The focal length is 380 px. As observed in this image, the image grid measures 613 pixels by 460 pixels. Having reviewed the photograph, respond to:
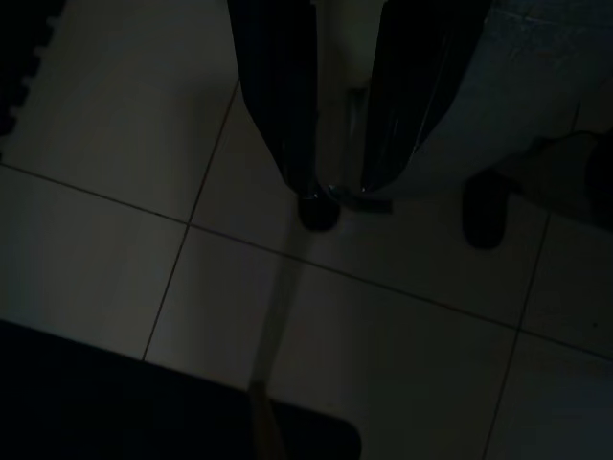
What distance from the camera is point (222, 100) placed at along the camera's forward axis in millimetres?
650

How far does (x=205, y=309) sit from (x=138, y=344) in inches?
4.92

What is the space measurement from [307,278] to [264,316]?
3.80 inches

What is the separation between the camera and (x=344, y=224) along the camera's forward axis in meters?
0.648

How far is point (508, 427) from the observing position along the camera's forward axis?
65.0 cm

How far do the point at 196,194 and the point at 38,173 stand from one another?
26.7cm

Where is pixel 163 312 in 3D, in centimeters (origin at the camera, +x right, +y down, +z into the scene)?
(-23.9, 12.7, 63.0)

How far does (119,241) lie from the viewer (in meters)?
0.631

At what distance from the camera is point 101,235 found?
0.630m

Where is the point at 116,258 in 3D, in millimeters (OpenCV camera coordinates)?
(-318, 36, 630)

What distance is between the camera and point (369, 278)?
2.120 feet

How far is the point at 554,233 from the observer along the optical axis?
66.1cm

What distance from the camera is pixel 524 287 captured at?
65.7 centimetres

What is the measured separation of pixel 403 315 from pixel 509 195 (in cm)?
27.9

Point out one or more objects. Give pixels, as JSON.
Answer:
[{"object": "tiled floor", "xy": [144, 172]}]
